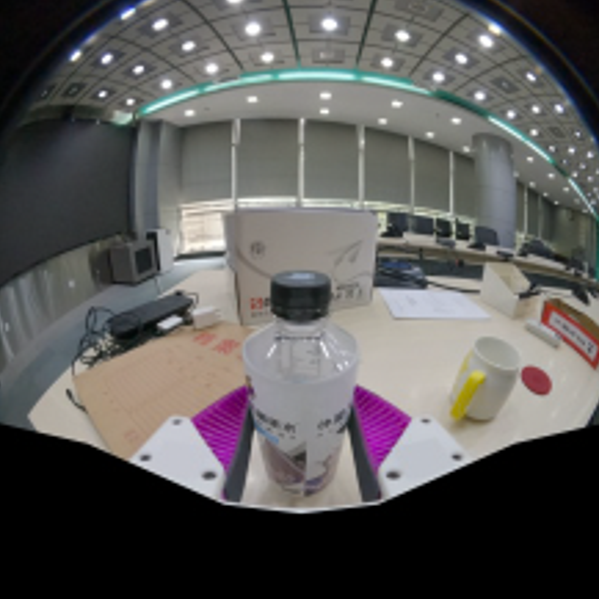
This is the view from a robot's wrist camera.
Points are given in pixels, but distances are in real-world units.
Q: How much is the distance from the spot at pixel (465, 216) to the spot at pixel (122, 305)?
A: 25.9 feet.
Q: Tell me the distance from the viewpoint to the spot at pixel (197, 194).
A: 14.9 feet.
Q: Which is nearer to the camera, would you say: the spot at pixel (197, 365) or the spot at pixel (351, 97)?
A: The spot at pixel (197, 365).
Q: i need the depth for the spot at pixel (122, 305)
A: 8.0 feet.
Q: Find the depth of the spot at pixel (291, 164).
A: 15.0 feet.
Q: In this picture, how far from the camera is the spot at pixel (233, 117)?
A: 12.5 feet.
